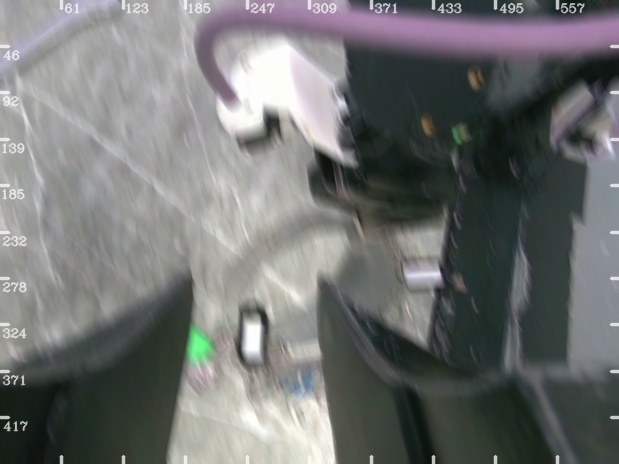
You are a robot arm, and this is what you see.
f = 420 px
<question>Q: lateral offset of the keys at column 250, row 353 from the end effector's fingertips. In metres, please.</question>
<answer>For the keys at column 250, row 353: 0.012 meters to the left.</answer>
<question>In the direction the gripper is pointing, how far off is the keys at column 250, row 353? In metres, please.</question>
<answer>0.054 meters more.</answer>
